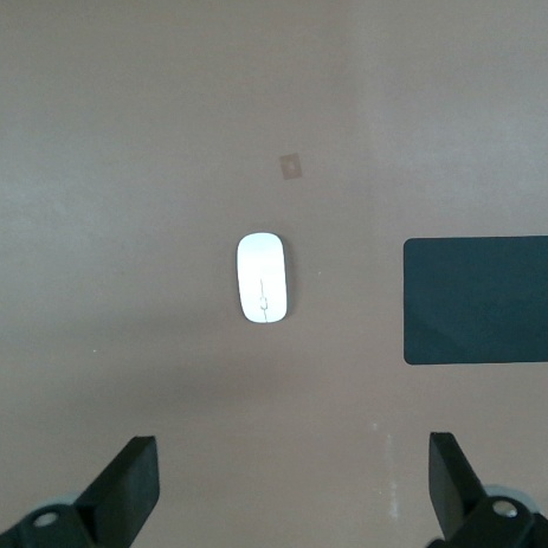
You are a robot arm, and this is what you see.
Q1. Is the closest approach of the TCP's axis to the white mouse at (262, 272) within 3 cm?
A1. No.

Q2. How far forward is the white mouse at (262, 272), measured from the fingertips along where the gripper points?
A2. 40.9 cm.

